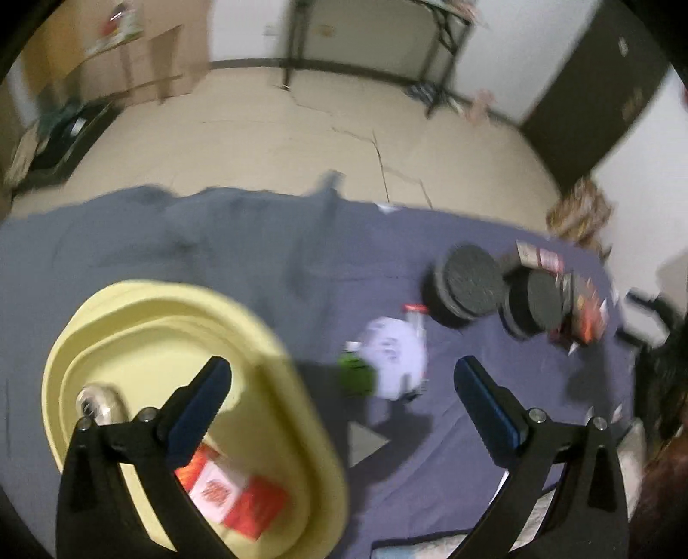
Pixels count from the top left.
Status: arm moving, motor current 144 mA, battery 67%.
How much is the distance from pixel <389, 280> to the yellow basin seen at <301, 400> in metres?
0.144

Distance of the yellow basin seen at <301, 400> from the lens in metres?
0.172

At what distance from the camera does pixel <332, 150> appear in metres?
1.106

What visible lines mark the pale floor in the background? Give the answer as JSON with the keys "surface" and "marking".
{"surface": "pale floor", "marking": "thin dark crack-like lines"}

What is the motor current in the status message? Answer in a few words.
144 mA.

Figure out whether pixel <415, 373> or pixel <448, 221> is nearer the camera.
pixel <415, 373>

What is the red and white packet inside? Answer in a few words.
The yellow tub.

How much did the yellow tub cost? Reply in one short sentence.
I can't tell its price from the photo.

